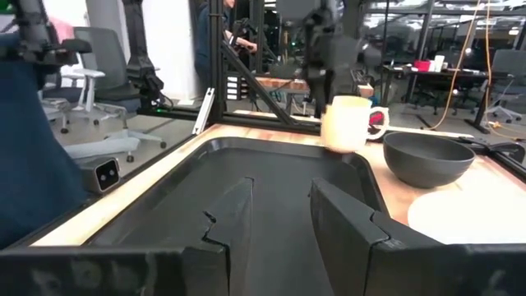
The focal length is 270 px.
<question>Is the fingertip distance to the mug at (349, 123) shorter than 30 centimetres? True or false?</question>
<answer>false</answer>
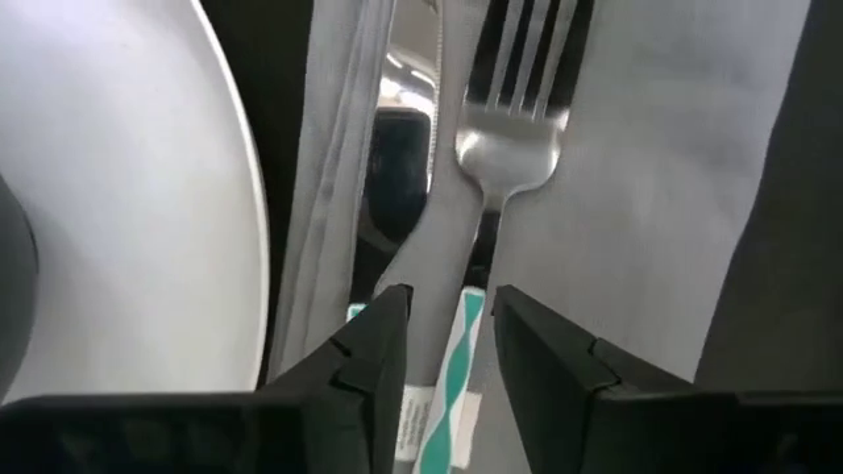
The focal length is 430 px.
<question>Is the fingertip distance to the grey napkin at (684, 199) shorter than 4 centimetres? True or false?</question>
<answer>false</answer>
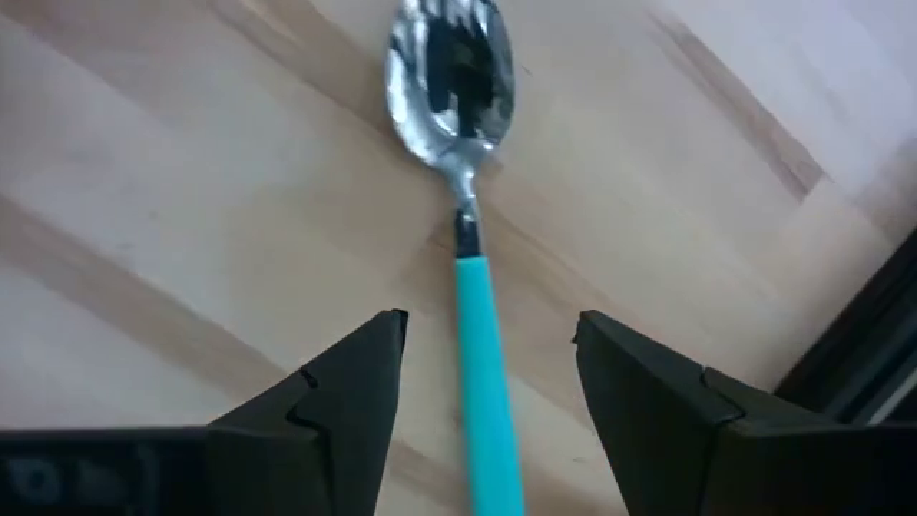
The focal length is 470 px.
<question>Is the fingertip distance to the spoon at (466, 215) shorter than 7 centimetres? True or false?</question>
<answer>true</answer>
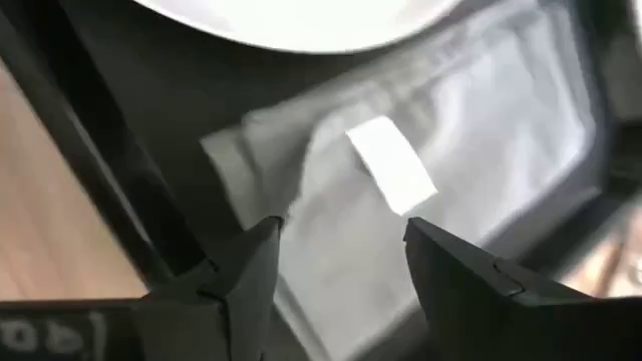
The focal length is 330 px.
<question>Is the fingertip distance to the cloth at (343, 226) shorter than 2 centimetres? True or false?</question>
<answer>false</answer>
